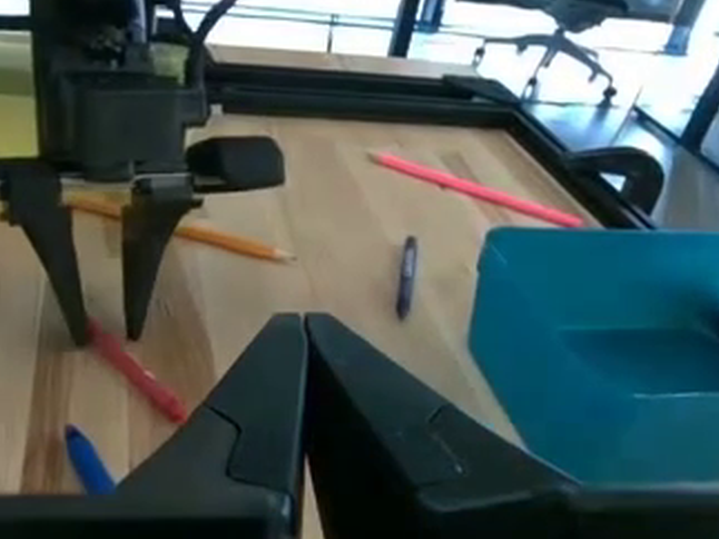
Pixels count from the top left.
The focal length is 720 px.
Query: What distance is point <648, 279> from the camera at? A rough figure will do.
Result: Approximately 18 in.
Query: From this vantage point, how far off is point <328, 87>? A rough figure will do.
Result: Approximately 26 in.
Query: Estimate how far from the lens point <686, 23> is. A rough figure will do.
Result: Approximately 147 in.
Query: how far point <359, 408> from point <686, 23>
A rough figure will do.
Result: Approximately 164 in.
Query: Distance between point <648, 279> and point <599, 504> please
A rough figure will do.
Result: Approximately 18 in.
